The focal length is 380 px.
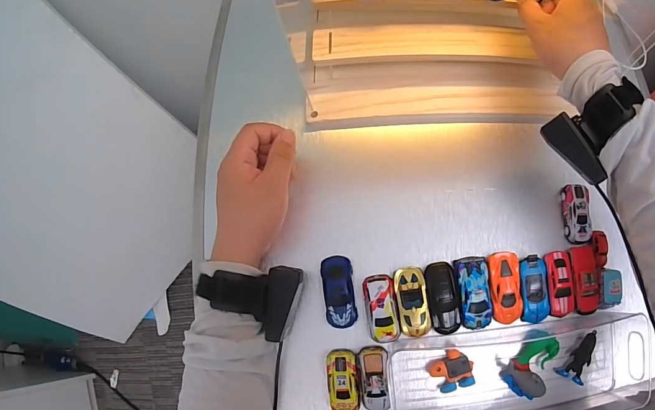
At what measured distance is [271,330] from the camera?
0.34 meters

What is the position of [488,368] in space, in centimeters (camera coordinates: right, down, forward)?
(15.5, 16.2, 32.8)

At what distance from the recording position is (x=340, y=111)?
407 millimetres

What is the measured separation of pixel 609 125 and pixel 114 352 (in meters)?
1.40

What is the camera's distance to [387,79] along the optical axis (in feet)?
1.34

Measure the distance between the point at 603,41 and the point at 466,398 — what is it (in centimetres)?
37.2

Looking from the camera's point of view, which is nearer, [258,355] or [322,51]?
[258,355]

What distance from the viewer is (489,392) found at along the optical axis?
1.043 ft

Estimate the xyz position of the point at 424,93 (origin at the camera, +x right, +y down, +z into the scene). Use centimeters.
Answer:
(10.2, -12.5, 39.8)

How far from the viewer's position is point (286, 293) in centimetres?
34.5

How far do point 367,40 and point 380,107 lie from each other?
76mm

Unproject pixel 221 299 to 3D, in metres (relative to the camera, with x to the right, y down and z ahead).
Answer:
(-0.098, 0.081, 0.328)

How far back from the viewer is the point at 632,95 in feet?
0.73

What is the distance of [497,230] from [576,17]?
9.03 inches

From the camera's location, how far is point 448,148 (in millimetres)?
385

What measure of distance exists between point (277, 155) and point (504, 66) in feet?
0.92

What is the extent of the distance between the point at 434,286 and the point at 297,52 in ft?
0.91

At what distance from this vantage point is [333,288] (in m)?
0.35

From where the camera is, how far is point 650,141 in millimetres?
213
